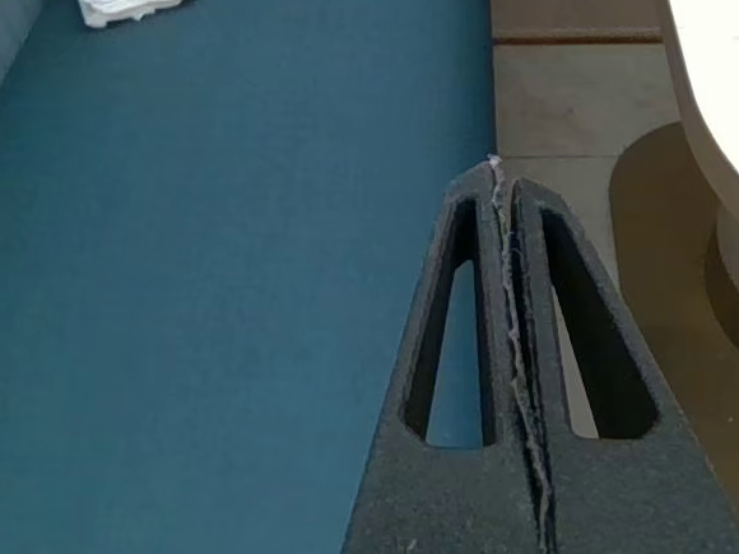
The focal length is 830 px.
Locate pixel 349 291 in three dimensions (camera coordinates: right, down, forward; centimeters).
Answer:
(-1.5, 1.1, 68.1)

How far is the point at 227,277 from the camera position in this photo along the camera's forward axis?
0.70 meters

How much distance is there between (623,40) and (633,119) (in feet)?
0.75

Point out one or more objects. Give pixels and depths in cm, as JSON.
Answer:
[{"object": "blue bench seat", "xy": [142, 270], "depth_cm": 71.6}]

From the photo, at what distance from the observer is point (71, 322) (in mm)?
689

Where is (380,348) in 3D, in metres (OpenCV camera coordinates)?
(0.009, 0.054, 0.644)

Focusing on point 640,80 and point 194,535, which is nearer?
point 194,535

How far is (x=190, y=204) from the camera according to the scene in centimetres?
75.7

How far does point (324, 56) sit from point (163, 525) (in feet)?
1.66

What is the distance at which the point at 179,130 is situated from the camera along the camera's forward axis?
822 mm

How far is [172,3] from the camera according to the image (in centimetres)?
94.5

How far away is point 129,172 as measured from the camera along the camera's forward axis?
79.1 centimetres

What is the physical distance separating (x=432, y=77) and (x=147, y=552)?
0.52 meters

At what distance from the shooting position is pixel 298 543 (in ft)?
1.83

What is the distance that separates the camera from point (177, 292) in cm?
69.6

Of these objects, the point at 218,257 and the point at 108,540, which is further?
the point at 218,257

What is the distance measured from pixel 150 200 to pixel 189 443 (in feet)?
0.83

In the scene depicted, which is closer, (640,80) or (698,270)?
(698,270)
